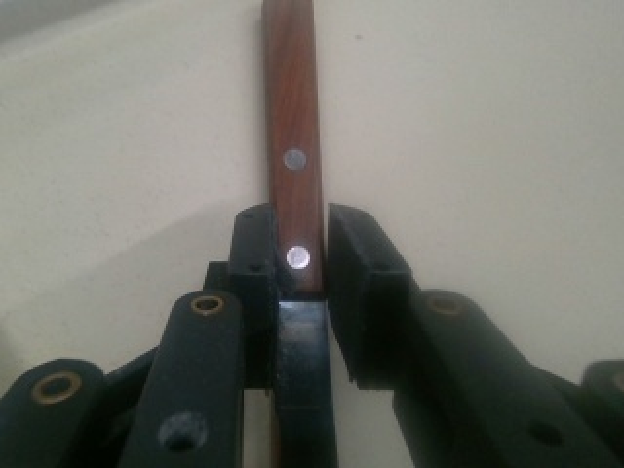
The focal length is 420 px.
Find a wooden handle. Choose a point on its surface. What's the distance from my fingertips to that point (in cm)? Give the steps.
Where the fingertips would meet: pixel (295, 241), depth ≈ 11.2 cm
Wooden handle: pixel (301, 75), depth ≈ 10.5 cm
Forward = object depth - fingertip depth = 10.5 - 11.2 = -0.7 cm
Right of the fingertips ≈ 0.1 cm
Down from the fingertips ≈ -4.1 cm
Total distance = √(forward² + right² + down²) = √((-0.7)² + 0.1² + (-4.1)²) = 4.2 cm
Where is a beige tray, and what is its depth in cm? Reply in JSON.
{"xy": [55, 147], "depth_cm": 11.4}
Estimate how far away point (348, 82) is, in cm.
14.2
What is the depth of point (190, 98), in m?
0.127
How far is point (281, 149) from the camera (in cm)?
10.0
